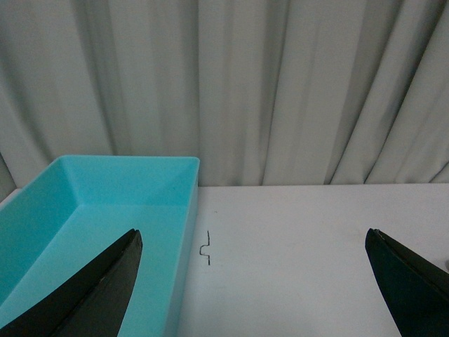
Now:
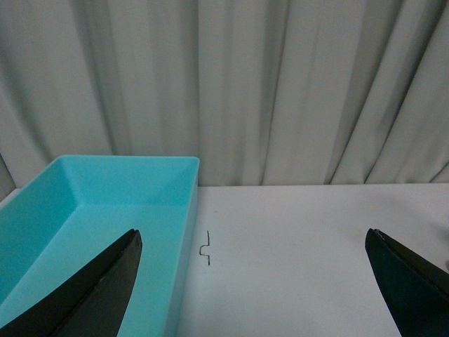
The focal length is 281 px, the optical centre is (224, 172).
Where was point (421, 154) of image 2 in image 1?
[421, 154]
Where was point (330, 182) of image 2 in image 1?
[329, 183]
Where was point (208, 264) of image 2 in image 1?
[208, 264]
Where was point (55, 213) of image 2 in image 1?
[55, 213]
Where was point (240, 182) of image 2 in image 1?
[241, 183]
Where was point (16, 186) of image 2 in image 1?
[17, 186]
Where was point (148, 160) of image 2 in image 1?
[148, 160]
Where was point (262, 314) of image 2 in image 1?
[262, 314]
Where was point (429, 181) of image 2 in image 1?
[429, 181]
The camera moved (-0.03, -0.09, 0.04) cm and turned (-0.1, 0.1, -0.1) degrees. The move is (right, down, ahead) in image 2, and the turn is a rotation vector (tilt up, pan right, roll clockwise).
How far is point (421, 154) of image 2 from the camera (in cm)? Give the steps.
In image 1: (421, 154)
Lens distortion: small
Without the rotation = (421, 154) rotated by (0.1, -0.1, 0.1) degrees = (420, 154)
Parallax in x = 420 - 421 = -1 px, too small to triangulate
Depth: about 54.4 cm
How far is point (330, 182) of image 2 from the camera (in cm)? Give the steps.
In image 1: (329, 183)
Lens distortion: small
Without the rotation = (329, 183) rotated by (0.1, -0.1, 0.1) degrees = (328, 183)
Parallax in x = 328 - 330 = -2 px, too small to triangulate
Depth: about 59.0 cm
